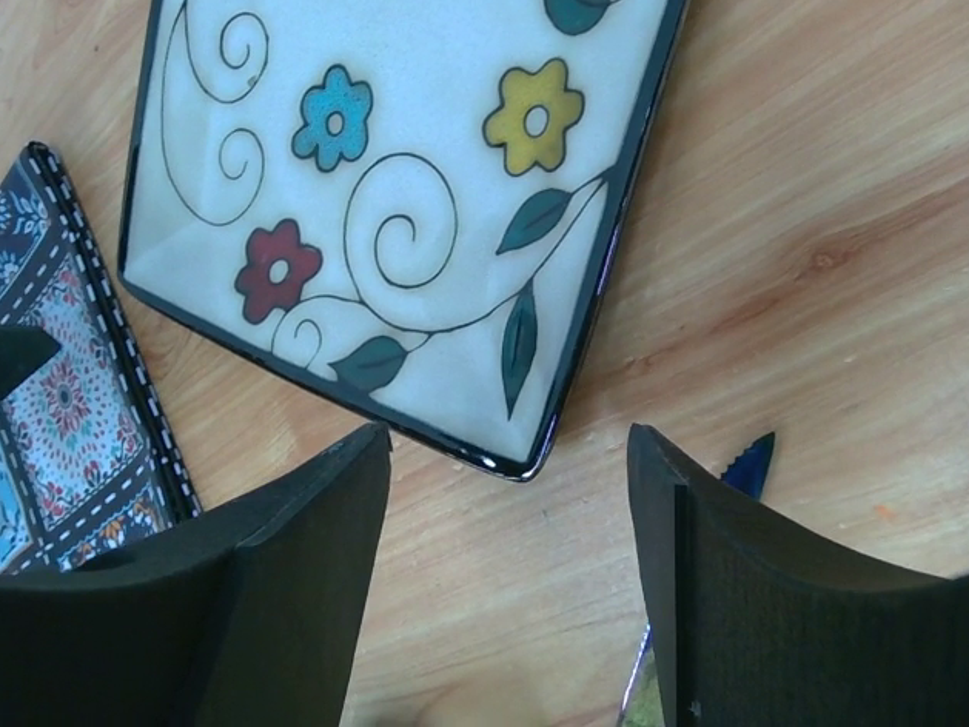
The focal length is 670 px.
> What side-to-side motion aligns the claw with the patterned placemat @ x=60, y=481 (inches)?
left 9.2
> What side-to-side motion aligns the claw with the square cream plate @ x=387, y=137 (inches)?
left 1.7
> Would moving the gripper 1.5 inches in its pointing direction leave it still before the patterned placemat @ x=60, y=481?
yes
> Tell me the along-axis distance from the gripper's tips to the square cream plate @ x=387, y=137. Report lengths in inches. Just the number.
4.5
